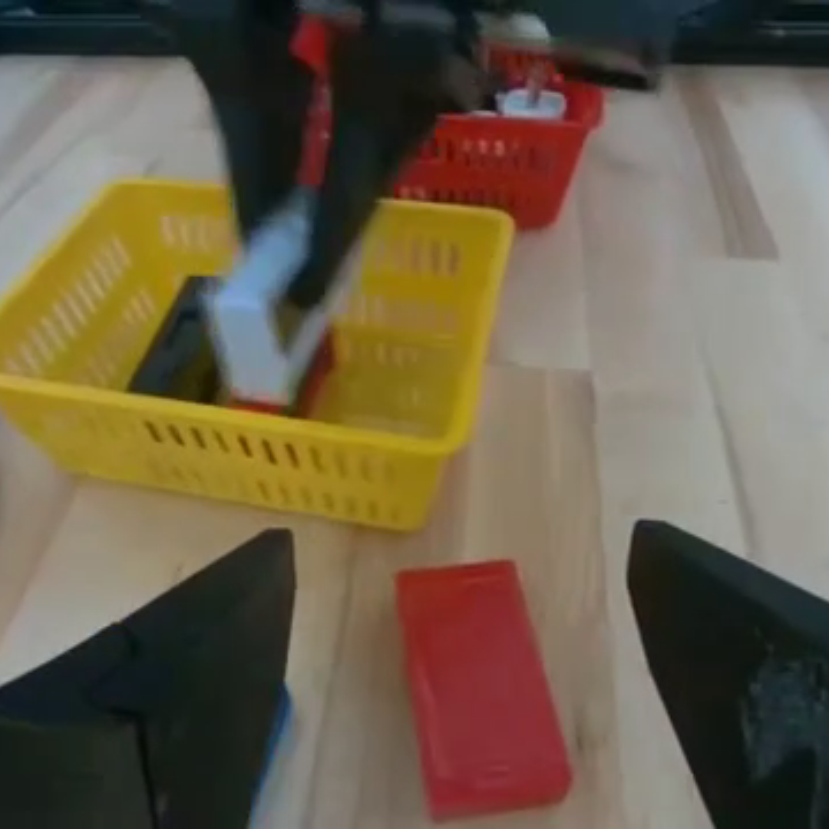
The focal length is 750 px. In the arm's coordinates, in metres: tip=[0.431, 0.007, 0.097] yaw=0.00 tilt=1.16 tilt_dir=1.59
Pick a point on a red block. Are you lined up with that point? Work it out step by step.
Red block: pixel (493, 749)
Spot straight below the gripper: (464, 783)
Gap right in the image ≈ 0.007 m
Gap up in the image ≈ 0.008 m
Image right, in the arm's axes = (cos(yaw), sin(yaw)) = (cos(0.00), sin(0.00)) = (1.000, 0.000)
Image up, in the arm's axes = (-sin(yaw), cos(yaw)) = (0.000, 1.000)
Move = gap right × image right + gap up × image up = 0.007 × (1.000, 0.000) + 0.008 × (0.000, 1.000) = (0.007, 0.008) m
Target = tip + move = (0.431, 0.007) + (0.007, 0.008) = (0.438, 0.015) m
Length of the move = √(0.007² + 0.008²) = 0.011 m
Lined up (within 0.02 m)? 0.011 < 0.02, so yes
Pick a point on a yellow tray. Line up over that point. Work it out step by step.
Yellow tray: pixel (344, 464)
Spot straight below the gripper: (464, 783)
Gap right in the image ≈ -0.030 m
Gap up in the image ≈ 0.076 m
Image right, in the arm's axes = (cos(yaw), sin(yaw)) = (cos(0.00), sin(0.00)) = (1.000, 0.000)
Image up, in the arm's axes = (-sin(yaw), cos(yaw)) = (0.000, 1.000)
Move = gap right × image right + gap up × image up = -0.030 × (1.000, 0.000) + 0.076 × (0.000, 1.000) = (-0.030, 0.076) m
Target = tip + move = (0.431, 0.007) + (-0.030, 0.076) = (0.401, 0.083) m
Length of the move = √((-0.030)² + 0.076²) = 0.082 m
Lined up already (within 0.02 m)? 0.082 ≥ 0.02, so no
